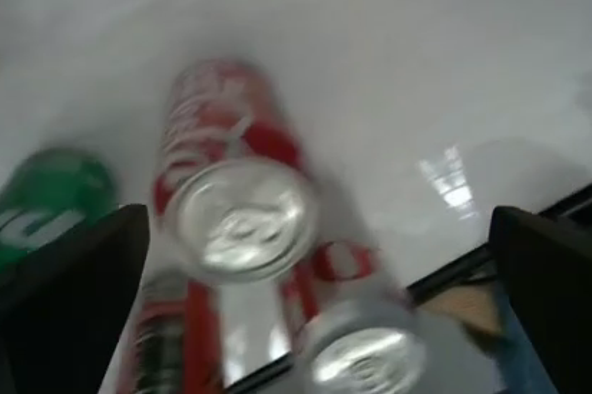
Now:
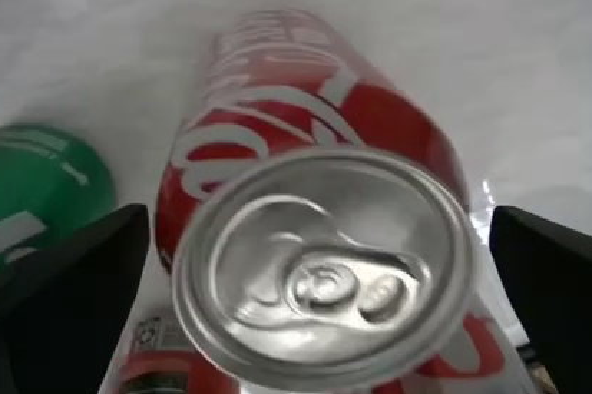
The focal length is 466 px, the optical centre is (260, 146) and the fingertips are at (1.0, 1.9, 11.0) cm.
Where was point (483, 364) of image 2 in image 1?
[361, 271]
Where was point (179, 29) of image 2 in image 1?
[154, 73]
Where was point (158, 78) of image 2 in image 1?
[140, 109]
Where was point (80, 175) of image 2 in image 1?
[98, 181]
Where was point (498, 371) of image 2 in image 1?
[369, 274]
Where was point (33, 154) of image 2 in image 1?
[63, 170]
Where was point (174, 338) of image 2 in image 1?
[172, 292]
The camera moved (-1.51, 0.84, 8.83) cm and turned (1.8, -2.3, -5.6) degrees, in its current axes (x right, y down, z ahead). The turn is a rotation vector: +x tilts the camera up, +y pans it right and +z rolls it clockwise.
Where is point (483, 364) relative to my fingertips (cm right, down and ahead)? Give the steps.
In image 1: (361, 271)
Lens distortion: small
Corrected for the turn = (361, 271) rotated by (-1.8, 2.3, 5.6) degrees = (368, 298)
Shift in x = 368 − 483 = -115 px
Pixels from centre = 368 − 260 = 108 px
Depth = (focal length × move right − pixels from centre × move ahead) ÷ shift = (466 × (-1.51) − 108 × 8.83) ÷ (-115) = (-703.66 − 953.64) ÷ (-115) = -1657.3 ÷ (-115) = 14.4 cm
Right of the camera = (x − centre x) × depth ÷ focal length = (483 − 260) × 14.4 ÷ 466 = 6.9 cm
Down from the camera = (y − centre y) × depth ÷ focal length = (364 − 146) × 14.4 ÷ 466 = 6.7 cm
From the fingertips = (right, down, depth) − fingertips = (6.9, 6.7, 14.4) − (1.0, 1.9, 11.0) = (5.9, 4.8, 3.4) cm
Is that point where the fingertips would close? no
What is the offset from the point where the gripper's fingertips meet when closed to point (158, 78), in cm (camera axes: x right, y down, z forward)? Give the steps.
In image 1: (140, 109)
Lens distortion: small
Corrected for the turn = (140, 109) rotated by (-1.8, 2.3, 5.6) degrees = (163, 113)
Shift in y = 113 − 78 = 35 px
Pixels from centre = 113 − 146 = -33 px
Depth = (focal length × move down − pixels from centre × move ahead) ÷ shift = (466 × 0.84 − (-33) × 8.83) ÷ 35 = (391.44 − (-291.39)) ÷ 35 = 682.83 ÷ 35 = 19.5 cm
Right of the camera = (x − centre x) × depth ÷ focal length = (158 − 260) × 19.5 ÷ 466 = -4.3 cm
Down from the camera = (y − centre y) × depth ÷ focal length = (78 − 146) × 19.5 ÷ 466 = -2.8 cm
From the fingertips = (right, down, depth) − fingertips = (-4.3, -2.8, 19.5) − (1.0, 1.9, 11.0) = (-5.3, -4.7, 8.5) cm
Is that point where the fingertips would close? no
